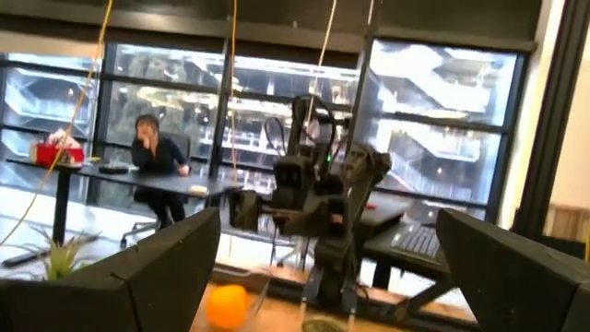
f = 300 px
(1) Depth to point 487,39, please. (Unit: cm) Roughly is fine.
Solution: 312 cm
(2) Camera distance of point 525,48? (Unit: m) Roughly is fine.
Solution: 3.08 m
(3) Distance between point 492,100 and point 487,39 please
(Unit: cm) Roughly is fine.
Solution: 64 cm
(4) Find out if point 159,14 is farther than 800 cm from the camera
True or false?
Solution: false
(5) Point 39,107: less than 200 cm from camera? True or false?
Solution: false
